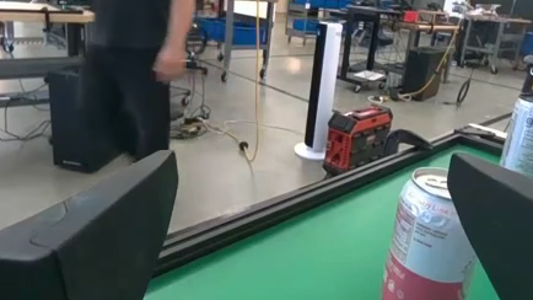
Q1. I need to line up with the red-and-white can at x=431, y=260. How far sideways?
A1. 99 mm to the right

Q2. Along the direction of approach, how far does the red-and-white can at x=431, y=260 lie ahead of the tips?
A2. 131 mm

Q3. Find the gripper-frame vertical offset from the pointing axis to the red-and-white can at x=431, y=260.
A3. 149 mm down

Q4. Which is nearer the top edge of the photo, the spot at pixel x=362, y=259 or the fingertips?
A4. the fingertips

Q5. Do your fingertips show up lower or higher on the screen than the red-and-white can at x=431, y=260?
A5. higher

